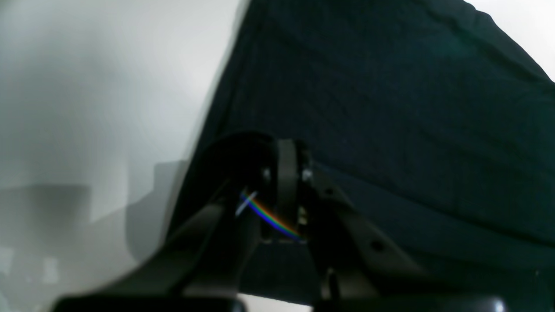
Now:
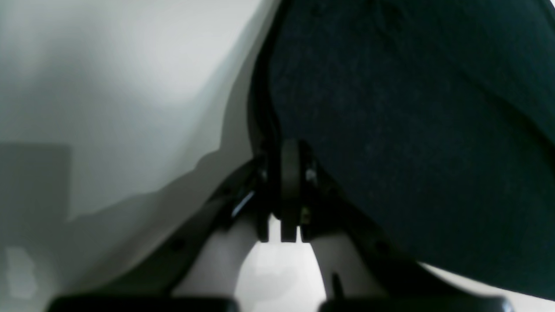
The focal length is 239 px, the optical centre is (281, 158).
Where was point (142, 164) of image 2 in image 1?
[93, 271]
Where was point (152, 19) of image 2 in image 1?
[93, 168]
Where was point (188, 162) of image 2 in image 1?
[128, 264]
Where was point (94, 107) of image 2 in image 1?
[56, 237]
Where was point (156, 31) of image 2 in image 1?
[97, 176]
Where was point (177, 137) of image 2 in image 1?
[118, 247]
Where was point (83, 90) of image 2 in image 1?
[48, 227]
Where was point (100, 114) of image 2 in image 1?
[61, 242]
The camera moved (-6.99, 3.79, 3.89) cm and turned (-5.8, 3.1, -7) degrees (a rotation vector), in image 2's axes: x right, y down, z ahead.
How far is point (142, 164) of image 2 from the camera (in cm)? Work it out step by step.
Same point in image 1: (93, 271)
Lens distortion: small
Corrected for the turn = (93, 271) rotated by (5.8, -3.1, 7) degrees = (68, 223)
Disparity in x = 68 − 142 = -74 px
Pixels from centre = 68 − 281 = -213 px
Depth = (focal length × move right − pixels from centre × move ahead) / disparity = (239 × (-6.99) − (-213) × 3.89) / (-74) = (-1670.61 − (-828.57)) / (-74) = -842.04 / (-74) = 11.4 cm
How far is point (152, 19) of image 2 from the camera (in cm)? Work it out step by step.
Same point in image 1: (93, 168)
Lens distortion: small
Corrected for the turn = (93, 168) rotated by (5.8, -3.1, 7) degrees = (72, 119)
Disparity in y = 119 − 19 = 100 px
Pixels from centre = 119 − 158 = -39 px
Depth = (focal length × move down − pixels from centre × move ahead) / disparity = (239 × 3.79 − (-39) × 3.89) / 100 = (905.81 − (-151.71)) / 100 = 1057.52 / 100 = 10.6 cm
